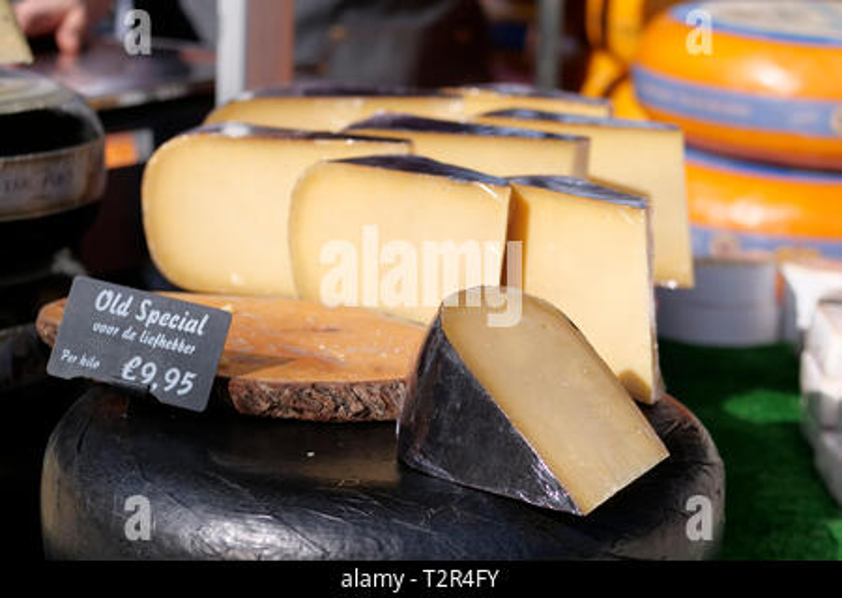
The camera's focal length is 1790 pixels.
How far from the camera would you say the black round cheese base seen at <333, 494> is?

84.5 centimeters

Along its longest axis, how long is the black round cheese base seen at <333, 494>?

32.5 centimeters

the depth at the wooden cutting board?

94.3 centimeters

